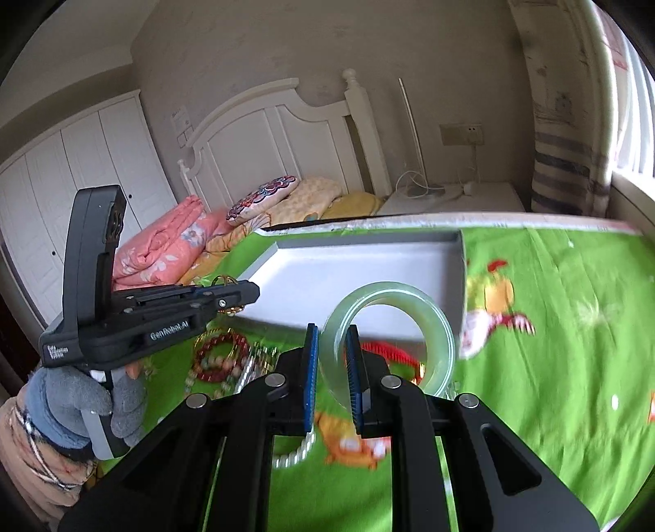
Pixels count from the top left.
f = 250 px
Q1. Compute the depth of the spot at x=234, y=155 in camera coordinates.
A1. Depth: 131.1 cm.

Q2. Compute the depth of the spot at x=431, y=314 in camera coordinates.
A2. Depth: 12.7 cm.

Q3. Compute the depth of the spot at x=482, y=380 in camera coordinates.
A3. Depth: 15.1 cm.

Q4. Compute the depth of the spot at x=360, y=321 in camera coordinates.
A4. Depth: 24.7 cm.

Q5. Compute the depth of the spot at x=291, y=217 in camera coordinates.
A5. Depth: 92.1 cm.

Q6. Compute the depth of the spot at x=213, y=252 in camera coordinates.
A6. Depth: 110.1 cm.

